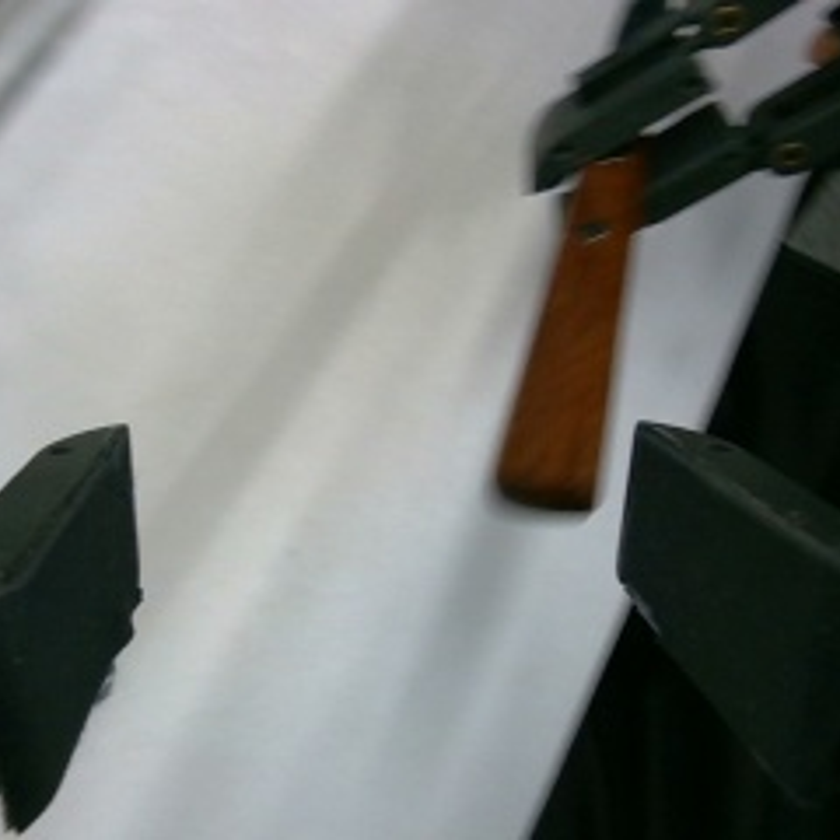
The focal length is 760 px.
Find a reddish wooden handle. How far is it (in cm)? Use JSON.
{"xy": [554, 428], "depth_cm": 12.8}
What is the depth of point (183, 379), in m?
0.205
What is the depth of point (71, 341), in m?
0.203
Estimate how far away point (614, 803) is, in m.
0.256
